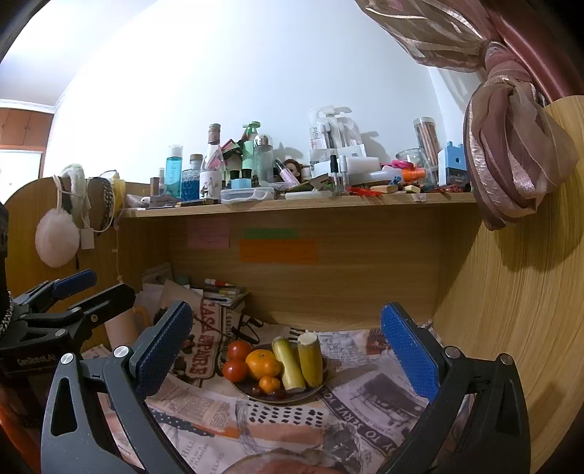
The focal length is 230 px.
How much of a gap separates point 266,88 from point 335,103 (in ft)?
0.674

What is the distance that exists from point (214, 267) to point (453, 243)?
2.016 feet

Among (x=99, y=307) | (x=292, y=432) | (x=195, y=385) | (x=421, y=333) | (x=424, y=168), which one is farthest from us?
(x=195, y=385)

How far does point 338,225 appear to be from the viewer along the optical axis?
0.524m

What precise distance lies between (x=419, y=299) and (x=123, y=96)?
1.417 meters

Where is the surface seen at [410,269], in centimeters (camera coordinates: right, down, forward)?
(30.3, 6.8, 48.6)

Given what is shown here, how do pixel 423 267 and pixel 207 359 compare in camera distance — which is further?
pixel 423 267

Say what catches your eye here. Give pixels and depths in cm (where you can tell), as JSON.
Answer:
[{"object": "dark plate", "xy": [314, 392], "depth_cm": 32.3}, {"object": "wooden side panel", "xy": [511, 292]}]

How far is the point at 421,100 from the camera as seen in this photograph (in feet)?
1.427

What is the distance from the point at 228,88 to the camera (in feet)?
1.866

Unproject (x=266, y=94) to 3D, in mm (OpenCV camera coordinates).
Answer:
(-56, -419, 544)

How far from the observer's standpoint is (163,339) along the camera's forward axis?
0.072 m

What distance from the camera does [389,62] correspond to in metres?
0.438

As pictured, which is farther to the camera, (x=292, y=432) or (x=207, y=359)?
(x=207, y=359)

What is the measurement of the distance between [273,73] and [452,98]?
495mm

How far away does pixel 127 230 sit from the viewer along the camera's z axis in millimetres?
493

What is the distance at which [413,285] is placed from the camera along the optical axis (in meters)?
0.487

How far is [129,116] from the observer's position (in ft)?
2.272
